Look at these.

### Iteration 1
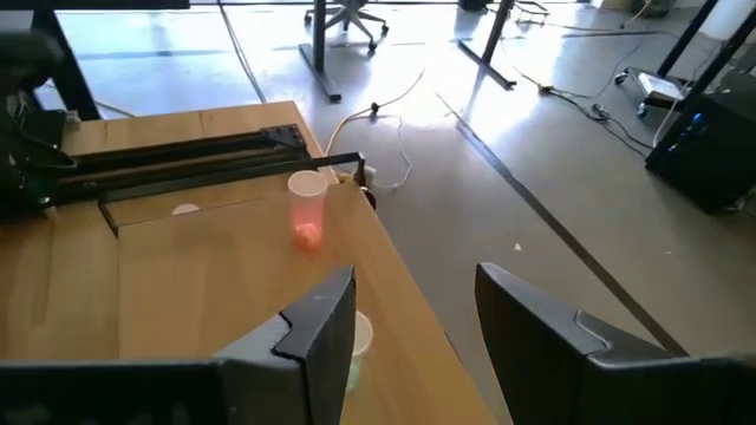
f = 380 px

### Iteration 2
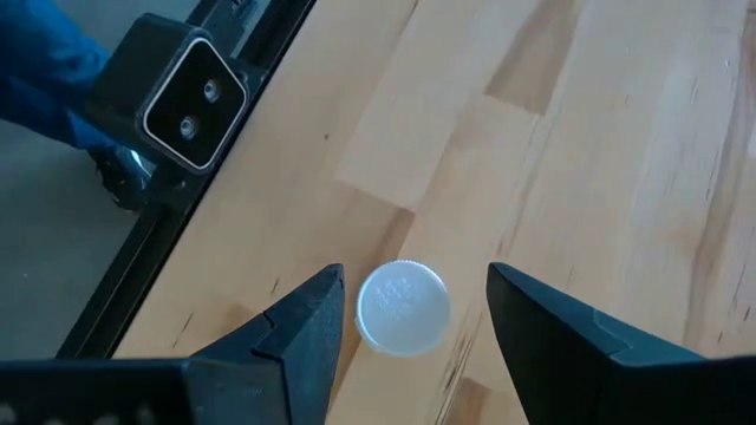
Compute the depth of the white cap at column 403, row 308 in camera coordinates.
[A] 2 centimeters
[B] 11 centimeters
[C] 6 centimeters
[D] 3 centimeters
B
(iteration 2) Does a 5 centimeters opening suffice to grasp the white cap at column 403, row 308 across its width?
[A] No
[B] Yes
B
